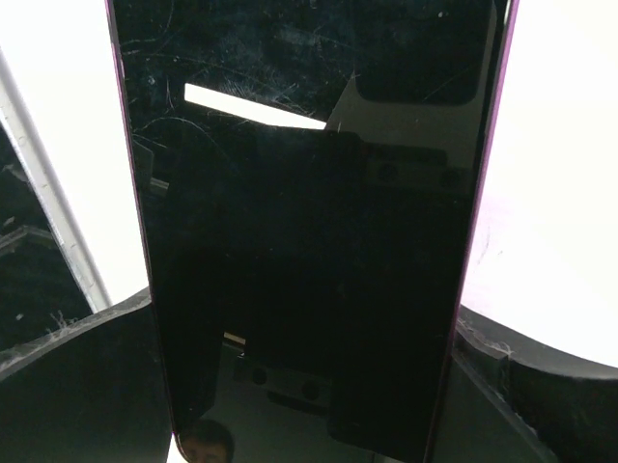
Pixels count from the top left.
Q: Report the depth value at the surface at (423, 286). [inches] No need to be exact.
A: about 3 in
Q: Report the depth value at the surface at (449, 355). [inches] No need to be exact.
A: about 3 in
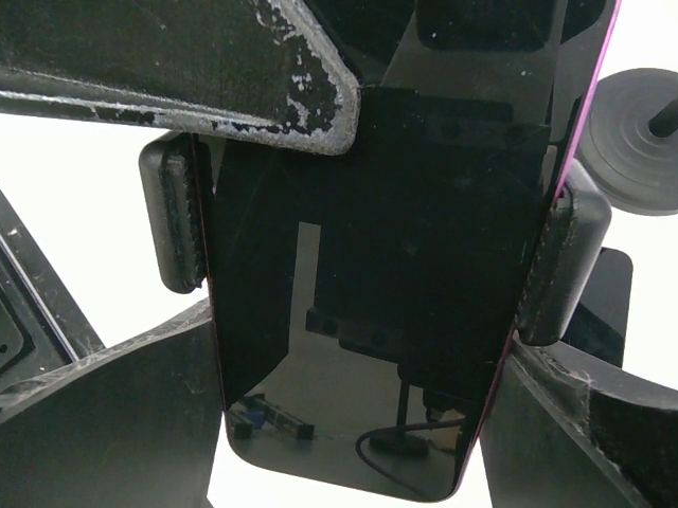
Q: Report the depth value at the surface at (483, 414). [inches] No need to be exact.
A: about 4 in
Q: Report the depth value at the surface at (522, 48). [inches] No need to be exact.
A: about 3 in
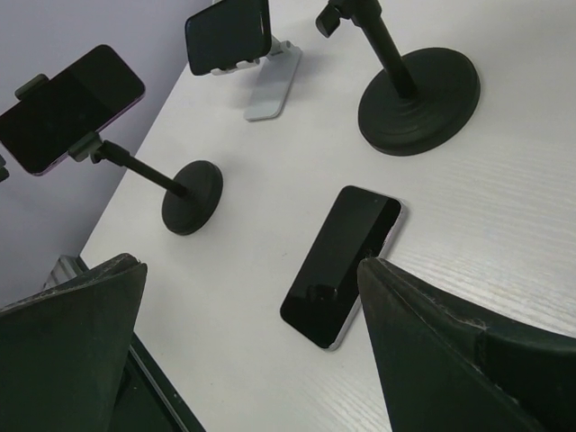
Q: Report the depth value at the surface at (481, 178). [inches] No need to be exact.
A: about 13 in
Q: Report the depth value at the surface at (179, 211). [inches] No need to be exact.
A: about 21 in
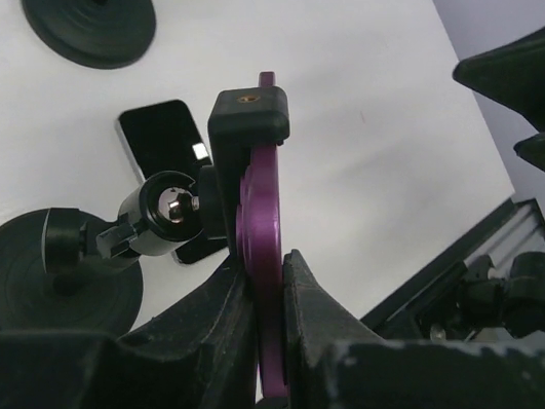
Q: Report the depth value at the surface at (312, 338). [inches] No need to be exact.
A: about 3 in
Q: Report the depth value at the surface at (482, 100). [inches] No need to be exact.
A: about 30 in
